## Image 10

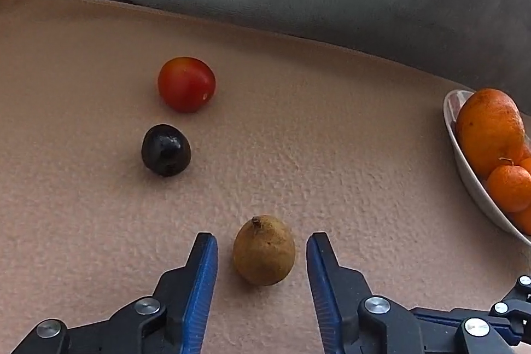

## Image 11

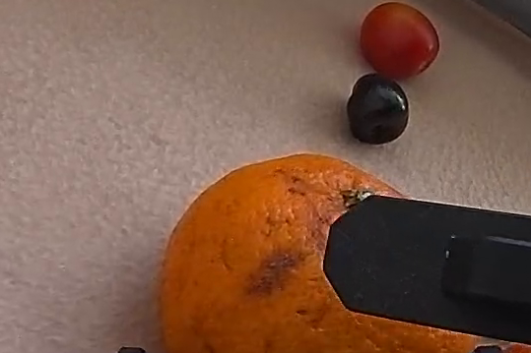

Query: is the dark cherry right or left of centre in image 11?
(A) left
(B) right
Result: (B)
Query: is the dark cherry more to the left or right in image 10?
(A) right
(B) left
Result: (B)
